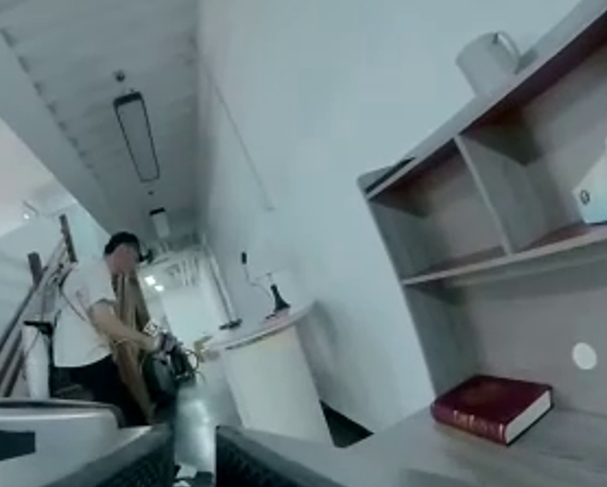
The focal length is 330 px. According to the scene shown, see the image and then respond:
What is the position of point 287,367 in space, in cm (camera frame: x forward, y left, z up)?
(124.1, 4.8, -47.8)

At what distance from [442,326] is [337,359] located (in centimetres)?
91.7

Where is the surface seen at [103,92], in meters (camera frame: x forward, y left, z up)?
(2.014, 1.379, 1.156)

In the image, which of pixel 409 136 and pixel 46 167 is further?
pixel 46 167

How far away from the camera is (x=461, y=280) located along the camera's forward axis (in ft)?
2.617

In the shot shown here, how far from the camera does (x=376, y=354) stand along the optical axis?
125.9 centimetres

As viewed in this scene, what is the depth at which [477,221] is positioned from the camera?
2.349ft

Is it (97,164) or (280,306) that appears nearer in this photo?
(280,306)

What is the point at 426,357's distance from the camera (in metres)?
0.782

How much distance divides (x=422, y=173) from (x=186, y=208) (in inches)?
165.61

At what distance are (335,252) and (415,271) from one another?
1.803 ft

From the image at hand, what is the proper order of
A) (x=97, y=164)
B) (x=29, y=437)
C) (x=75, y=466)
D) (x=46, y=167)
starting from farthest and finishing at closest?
(x=97, y=164)
(x=46, y=167)
(x=29, y=437)
(x=75, y=466)

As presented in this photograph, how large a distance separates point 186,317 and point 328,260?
3281 mm

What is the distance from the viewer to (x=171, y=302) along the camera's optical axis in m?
4.134

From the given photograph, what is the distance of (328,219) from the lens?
4.326ft

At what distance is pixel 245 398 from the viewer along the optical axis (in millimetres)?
1173

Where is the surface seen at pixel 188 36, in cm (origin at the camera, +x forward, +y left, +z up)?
(196.7, 68.4, 142.7)

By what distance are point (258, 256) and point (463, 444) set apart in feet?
4.331

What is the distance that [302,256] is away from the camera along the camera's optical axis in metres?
1.671

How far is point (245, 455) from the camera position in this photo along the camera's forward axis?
0.268 ft

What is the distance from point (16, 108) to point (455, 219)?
231.8cm

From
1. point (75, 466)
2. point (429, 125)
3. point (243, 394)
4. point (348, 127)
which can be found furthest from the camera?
point (243, 394)
